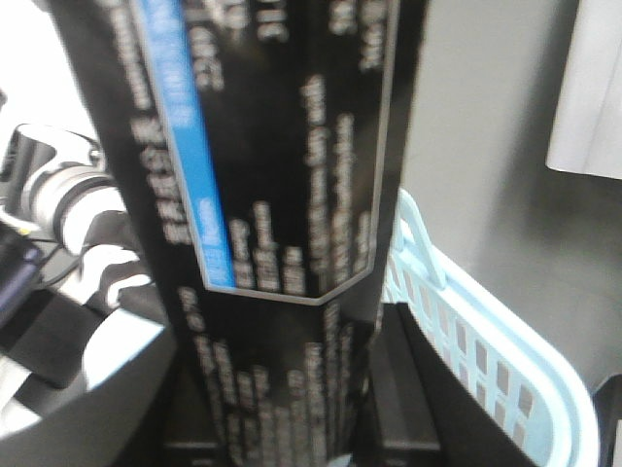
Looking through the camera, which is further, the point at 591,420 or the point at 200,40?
the point at 591,420

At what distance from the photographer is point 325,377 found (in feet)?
0.233

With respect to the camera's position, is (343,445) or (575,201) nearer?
(343,445)

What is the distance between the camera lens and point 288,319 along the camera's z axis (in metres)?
0.061

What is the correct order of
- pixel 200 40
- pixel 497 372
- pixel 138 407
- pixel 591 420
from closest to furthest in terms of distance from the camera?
pixel 200 40 < pixel 138 407 < pixel 591 420 < pixel 497 372

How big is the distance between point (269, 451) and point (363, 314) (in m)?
0.034

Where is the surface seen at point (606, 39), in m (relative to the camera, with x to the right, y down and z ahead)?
(0.432, -0.244, 0.675)

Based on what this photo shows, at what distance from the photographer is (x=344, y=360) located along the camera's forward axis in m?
0.070

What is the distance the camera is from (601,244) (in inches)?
43.20

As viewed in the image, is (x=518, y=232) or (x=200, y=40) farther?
(x=518, y=232)

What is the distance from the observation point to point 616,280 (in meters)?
1.039

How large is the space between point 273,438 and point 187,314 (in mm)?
31

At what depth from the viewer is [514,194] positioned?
1250mm

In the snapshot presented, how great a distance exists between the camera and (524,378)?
0.839 ft

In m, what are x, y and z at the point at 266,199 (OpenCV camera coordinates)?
(-0.004, -0.001, 0.051)

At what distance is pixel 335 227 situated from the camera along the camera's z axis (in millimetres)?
54

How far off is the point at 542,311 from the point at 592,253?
193 millimetres

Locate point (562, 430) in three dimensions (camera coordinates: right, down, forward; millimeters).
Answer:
(127, 105, 232)

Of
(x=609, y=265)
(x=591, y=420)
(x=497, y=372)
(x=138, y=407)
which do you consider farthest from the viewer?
(x=609, y=265)

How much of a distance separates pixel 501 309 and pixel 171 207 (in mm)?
272

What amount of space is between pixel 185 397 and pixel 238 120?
0.180ft

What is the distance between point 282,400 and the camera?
0.072 meters
